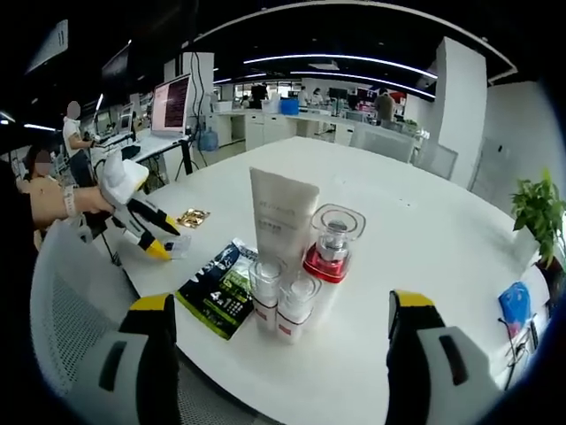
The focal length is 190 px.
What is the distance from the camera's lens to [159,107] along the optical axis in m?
0.587

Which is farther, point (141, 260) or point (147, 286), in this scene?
point (141, 260)

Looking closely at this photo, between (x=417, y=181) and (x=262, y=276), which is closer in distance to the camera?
(x=262, y=276)

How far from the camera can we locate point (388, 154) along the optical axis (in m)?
0.984

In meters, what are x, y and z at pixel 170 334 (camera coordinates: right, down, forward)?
(-0.052, 0.057, 0.061)

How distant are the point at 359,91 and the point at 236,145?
3.298m

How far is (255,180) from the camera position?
15.1 cm

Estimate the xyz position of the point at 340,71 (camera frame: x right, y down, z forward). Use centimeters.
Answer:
(173.8, -419.5, 416.7)

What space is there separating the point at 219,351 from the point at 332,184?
523 mm

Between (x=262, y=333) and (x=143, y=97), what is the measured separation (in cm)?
487.5

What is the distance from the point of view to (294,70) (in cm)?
465.9

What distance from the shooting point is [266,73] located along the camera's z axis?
475.6 centimetres

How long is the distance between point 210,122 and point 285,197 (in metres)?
3.867

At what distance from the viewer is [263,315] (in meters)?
0.174

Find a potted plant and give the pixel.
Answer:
(538, 212)

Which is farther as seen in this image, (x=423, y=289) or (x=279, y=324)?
(x=423, y=289)

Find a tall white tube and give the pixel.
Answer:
(281, 217)

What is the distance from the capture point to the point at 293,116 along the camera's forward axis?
249.6 centimetres

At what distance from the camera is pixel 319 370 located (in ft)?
0.513
